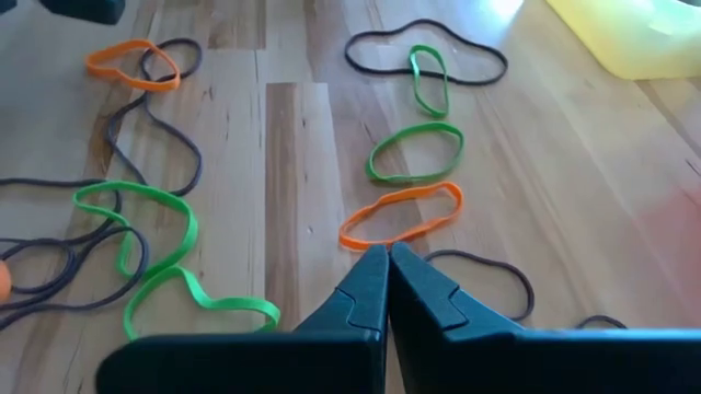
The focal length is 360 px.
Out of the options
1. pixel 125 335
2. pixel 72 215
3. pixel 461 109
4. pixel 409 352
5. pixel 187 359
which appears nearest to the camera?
pixel 187 359

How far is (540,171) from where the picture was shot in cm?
23.5

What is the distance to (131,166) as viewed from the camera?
0.201 meters

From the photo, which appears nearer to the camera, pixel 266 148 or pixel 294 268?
pixel 294 268

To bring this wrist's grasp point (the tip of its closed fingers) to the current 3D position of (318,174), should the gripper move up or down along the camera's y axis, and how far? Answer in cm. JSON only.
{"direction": "up", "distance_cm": 3.2}

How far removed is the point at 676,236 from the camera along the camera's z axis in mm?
217

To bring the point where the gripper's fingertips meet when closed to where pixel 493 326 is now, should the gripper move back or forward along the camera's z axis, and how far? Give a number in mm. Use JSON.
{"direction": "back", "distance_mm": 50}

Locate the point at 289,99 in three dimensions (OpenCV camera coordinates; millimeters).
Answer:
(-47, -68, 246)

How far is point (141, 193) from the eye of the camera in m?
0.193

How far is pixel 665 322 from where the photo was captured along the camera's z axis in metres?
0.186

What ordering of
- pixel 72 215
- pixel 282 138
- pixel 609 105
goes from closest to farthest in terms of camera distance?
pixel 72 215 → pixel 282 138 → pixel 609 105

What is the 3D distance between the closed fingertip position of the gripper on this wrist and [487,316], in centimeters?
4.8

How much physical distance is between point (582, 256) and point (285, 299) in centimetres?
16.6

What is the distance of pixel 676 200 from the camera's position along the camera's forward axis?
0.234 metres

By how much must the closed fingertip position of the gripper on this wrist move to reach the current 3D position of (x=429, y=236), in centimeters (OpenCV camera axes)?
(3.0, 0.3, 8.9)

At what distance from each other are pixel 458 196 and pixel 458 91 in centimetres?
10.1

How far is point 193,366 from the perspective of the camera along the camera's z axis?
35 millimetres

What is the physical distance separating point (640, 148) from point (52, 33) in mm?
437

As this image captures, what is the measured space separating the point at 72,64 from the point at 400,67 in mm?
232

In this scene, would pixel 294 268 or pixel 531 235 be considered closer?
pixel 294 268

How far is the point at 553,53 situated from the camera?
314mm

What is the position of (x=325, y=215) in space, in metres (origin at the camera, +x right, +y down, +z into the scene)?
(-0.018, 0.010, 0.199)

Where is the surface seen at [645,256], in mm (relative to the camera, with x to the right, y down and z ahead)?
(169, 35, 207)

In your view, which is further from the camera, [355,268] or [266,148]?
[266,148]

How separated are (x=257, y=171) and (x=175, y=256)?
6.5 cm

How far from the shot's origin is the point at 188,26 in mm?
278

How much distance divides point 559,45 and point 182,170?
0.331 m
